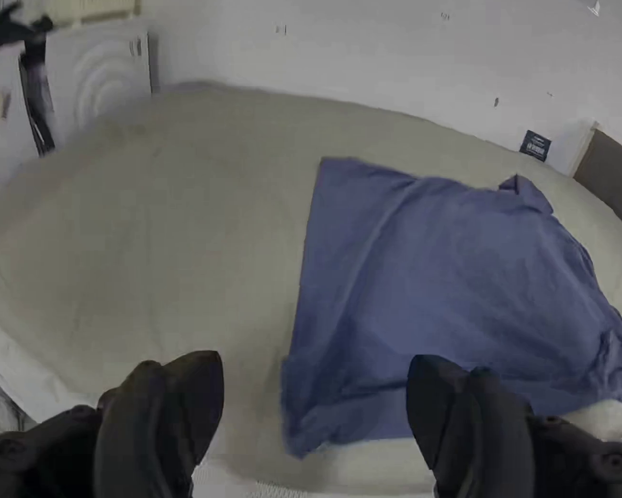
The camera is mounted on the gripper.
Taking depth into account, what's the distance between the point at 338,311 and the point at 520,355? Use a full sentence.
Answer:
The vector from the point at 338,311 to the point at 520,355 has a length of 0.238 m.
How much distance separates the camera from the point at 277,195? Use a full sentence.
Answer:
From where the picture was taken, the point at 277,195 is about 0.418 m away.
Is the point at 526,155 located more distant from the camera compared to the point at 100,317?
Answer:
Yep.
Checking: how far is the point at 348,464 from my camera right now? Use a full sentence.
Answer:
The point at 348,464 lies at roughly 0.181 m from the camera.
Ranking the point at 293,214 and the point at 520,355 by distance from the camera, which comes out farther? Use a full sentence.
Answer:
Between the point at 520,355 and the point at 293,214, the one that lies farther from the camera is the point at 293,214.
How far is the point at 526,155 from the point at 277,195? Use a full sentence.
Answer:
Taking depth into account, the point at 526,155 and the point at 277,195 are 1.264 m apart.
Determine whether the point at 338,311 is positioned at a distance of less than 0.2 m from the camera.
Answer:
Nope.
Now find how far the point at 348,464 is from the point at 293,214. Use a full sentence.
Answer:
Between the point at 293,214 and the point at 348,464, the distance is 0.315 m.
